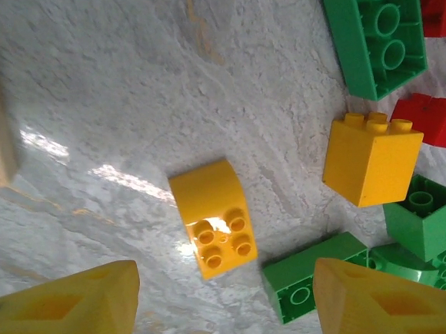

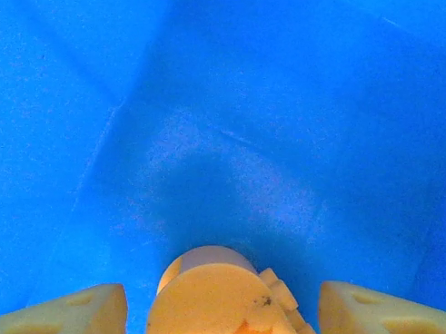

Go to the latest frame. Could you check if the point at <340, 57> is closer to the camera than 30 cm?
Yes.
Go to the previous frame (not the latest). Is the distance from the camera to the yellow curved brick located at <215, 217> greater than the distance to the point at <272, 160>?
No.
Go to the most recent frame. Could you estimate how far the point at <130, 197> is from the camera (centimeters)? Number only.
13.1
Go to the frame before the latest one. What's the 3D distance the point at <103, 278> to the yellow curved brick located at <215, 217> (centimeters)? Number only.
7.2
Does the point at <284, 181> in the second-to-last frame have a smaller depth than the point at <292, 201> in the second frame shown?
No.
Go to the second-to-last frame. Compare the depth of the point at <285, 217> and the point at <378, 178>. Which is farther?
point at <285, 217>
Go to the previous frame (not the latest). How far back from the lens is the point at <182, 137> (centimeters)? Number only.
14.3
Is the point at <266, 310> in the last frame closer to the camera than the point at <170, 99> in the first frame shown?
Yes.
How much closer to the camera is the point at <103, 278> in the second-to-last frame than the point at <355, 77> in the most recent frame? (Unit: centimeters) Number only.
6.3
